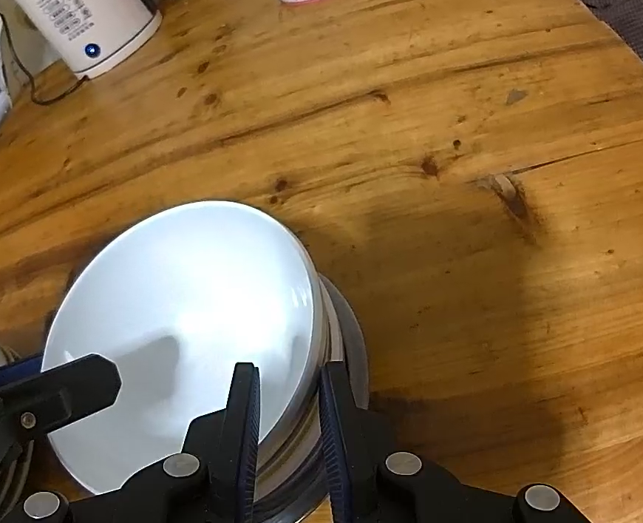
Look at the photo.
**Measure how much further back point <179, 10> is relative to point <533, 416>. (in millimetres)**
362mm

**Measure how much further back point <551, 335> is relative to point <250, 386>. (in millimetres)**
73mm

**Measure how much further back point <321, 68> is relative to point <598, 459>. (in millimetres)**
186mm

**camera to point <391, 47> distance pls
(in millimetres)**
315mm

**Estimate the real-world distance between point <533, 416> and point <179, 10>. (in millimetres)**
603mm

